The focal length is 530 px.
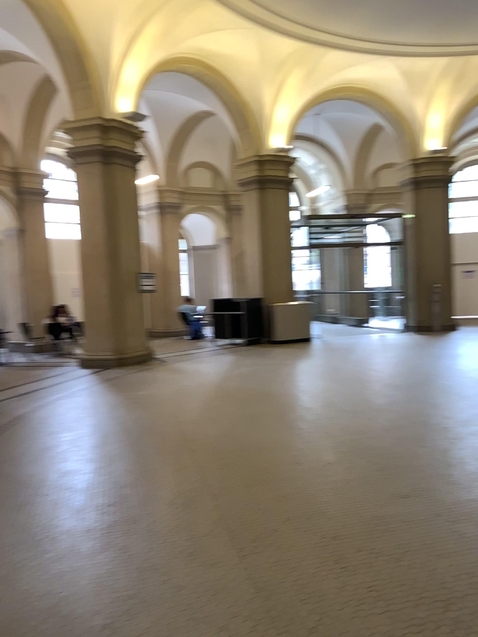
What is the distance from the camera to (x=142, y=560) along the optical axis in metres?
2.79

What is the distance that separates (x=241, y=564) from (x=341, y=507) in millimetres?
884

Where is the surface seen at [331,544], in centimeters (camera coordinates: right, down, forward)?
(49, 123, 285)

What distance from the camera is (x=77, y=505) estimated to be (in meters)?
3.55

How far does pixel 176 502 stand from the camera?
3508 mm

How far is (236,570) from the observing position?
265cm

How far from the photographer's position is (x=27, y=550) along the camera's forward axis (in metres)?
2.95

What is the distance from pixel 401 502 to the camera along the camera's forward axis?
3.36 m

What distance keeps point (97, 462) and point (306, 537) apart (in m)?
2.10

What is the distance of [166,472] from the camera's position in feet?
13.4

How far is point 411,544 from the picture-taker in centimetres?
283

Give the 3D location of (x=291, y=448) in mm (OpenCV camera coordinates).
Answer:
(440, 1126, 4543)

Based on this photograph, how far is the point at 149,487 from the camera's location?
149 inches

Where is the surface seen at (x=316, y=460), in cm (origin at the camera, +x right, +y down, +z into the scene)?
(61, 114, 421)
